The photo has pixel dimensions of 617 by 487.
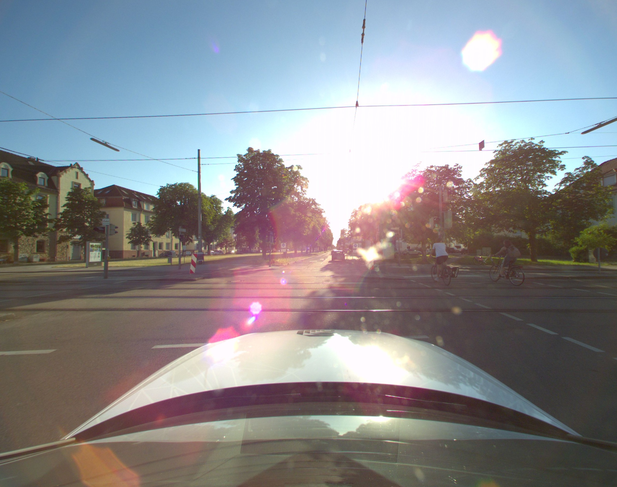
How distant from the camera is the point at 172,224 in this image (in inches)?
1798

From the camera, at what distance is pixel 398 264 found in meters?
21.5

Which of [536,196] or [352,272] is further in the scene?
[536,196]

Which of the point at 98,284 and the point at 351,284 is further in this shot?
the point at 98,284

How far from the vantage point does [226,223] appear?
5761cm

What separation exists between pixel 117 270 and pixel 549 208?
37.3m

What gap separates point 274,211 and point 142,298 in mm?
18796

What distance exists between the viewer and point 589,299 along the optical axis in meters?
6.19

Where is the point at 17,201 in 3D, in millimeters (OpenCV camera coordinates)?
(-31341, -4257, 24541)

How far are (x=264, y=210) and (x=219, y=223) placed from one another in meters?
36.5

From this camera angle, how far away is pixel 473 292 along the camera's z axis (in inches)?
289

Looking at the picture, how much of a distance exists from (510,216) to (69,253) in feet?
207

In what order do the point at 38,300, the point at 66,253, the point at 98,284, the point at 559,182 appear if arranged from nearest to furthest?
the point at 38,300 → the point at 98,284 → the point at 559,182 → the point at 66,253

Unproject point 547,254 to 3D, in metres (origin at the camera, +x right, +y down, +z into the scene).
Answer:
(30.58, 1.64, 30.03)

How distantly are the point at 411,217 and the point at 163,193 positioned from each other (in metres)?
48.6

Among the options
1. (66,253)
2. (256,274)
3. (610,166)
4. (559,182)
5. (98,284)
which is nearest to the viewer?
(98,284)

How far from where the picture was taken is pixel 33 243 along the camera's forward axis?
117 ft

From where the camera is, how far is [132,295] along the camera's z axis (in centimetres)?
747

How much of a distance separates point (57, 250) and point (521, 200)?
207 ft

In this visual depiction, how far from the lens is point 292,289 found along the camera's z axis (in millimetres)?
8151

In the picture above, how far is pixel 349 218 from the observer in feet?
143

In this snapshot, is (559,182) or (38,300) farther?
(559,182)

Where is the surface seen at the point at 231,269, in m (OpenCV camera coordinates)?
(-6.64, 2.18, 18.90)
